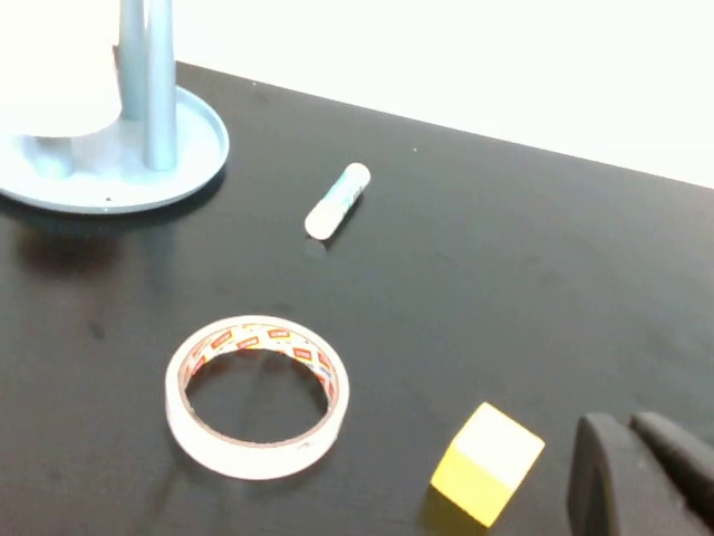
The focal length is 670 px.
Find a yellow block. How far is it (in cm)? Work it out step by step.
Position in the image: (488, 462)
Edges: (457, 505), (514, 421)
Size in the image = sqrt((514 - 457)**2 + (505 - 421)**2) = 102 px
Real size ~ 4.8 cm
Depth = focal length * real size / size in the image = 670 * 4.8 / 102 = 31.5 cm
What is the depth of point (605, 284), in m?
0.476
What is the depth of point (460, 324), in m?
0.418
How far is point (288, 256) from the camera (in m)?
0.438
